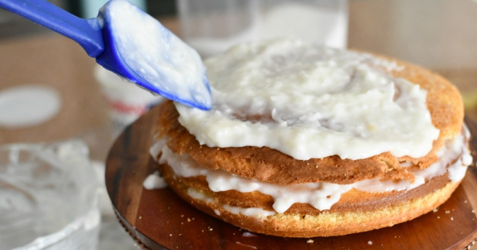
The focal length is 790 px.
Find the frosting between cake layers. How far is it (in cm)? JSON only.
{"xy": [320, 189], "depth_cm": 51.5}
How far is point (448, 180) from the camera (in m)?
0.54
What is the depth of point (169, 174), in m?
0.57
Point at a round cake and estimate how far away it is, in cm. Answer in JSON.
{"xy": [315, 140], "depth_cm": 50.4}
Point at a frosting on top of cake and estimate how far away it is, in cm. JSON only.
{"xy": [311, 102], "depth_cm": 54.3}
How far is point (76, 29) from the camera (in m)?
0.48
